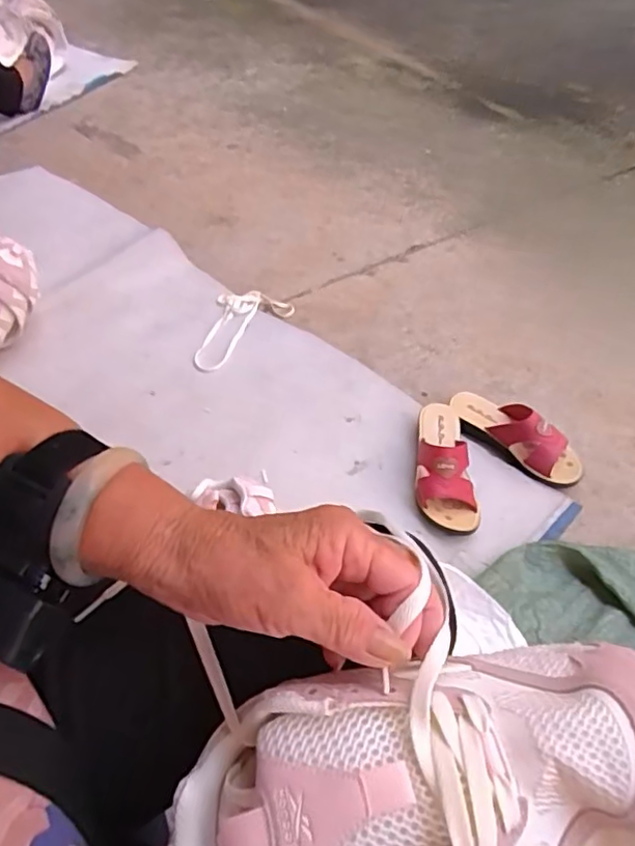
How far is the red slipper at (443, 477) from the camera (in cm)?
92.3
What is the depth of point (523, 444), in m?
0.930
